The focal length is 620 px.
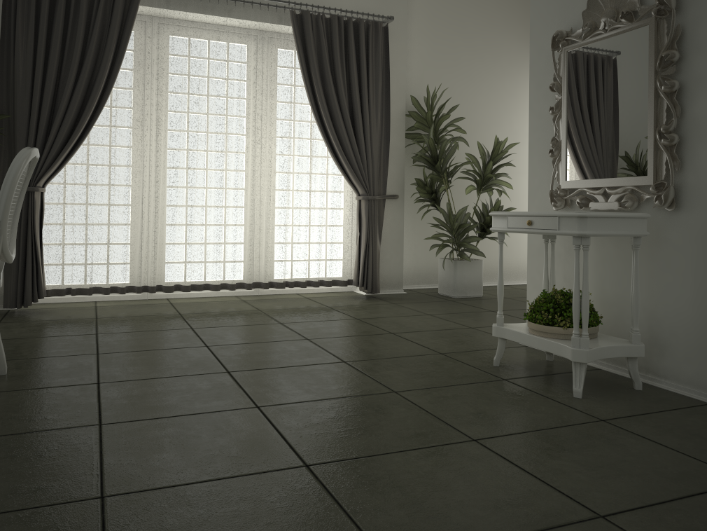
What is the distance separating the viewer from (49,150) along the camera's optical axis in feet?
15.1

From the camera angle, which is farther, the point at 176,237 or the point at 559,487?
the point at 176,237

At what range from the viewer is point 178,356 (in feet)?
11.1

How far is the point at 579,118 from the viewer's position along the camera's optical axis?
10.7 ft

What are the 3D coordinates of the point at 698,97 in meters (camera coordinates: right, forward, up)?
(1.53, 2.67, 0.74)

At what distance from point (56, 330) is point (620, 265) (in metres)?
3.42

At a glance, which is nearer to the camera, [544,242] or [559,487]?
[559,487]

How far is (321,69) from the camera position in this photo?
5456 mm

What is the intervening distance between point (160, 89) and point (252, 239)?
4.87 feet

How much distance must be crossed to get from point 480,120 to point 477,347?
147 inches

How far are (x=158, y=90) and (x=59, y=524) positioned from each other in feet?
13.6

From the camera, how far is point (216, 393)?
2.73 metres

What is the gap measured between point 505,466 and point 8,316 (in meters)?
3.93

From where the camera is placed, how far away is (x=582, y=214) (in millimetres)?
2636

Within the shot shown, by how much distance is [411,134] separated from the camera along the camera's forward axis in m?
6.21

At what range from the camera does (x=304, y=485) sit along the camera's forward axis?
184 centimetres

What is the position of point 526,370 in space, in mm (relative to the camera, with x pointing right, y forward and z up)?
(877, 3190, -529)

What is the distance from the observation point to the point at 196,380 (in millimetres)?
2922

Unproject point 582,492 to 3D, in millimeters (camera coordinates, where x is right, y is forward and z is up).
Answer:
(652, 1827, -641)

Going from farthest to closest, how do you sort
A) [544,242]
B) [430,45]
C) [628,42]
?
[430,45] → [544,242] → [628,42]

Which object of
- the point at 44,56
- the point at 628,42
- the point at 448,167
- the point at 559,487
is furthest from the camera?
the point at 448,167

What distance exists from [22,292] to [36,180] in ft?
2.76
